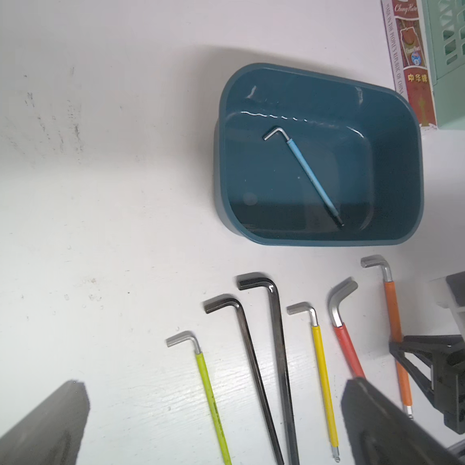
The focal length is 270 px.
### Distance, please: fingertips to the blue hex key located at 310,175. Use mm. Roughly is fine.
294

